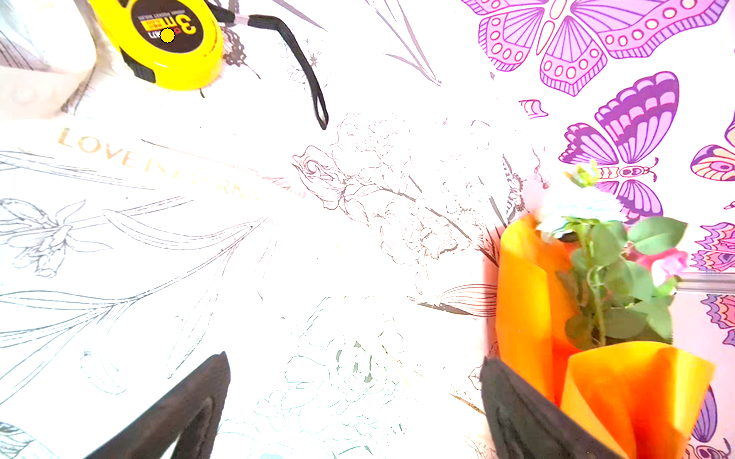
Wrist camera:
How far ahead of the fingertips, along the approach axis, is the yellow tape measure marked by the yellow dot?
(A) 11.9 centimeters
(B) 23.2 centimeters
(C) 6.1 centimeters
A

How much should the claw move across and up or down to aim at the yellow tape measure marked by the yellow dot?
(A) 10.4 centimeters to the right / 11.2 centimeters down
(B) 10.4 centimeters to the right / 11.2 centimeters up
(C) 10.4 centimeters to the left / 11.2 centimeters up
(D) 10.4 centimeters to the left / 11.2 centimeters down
C

